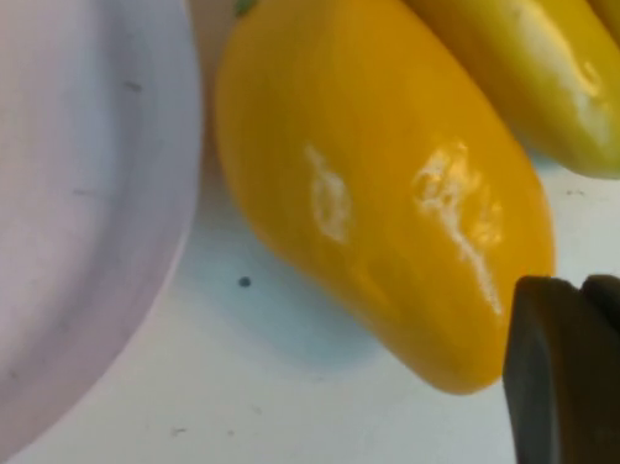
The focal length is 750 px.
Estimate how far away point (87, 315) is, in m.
0.198
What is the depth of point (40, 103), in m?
0.190
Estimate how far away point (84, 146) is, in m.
0.194
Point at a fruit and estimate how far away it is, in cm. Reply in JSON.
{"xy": [374, 168], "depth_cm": 16.1}
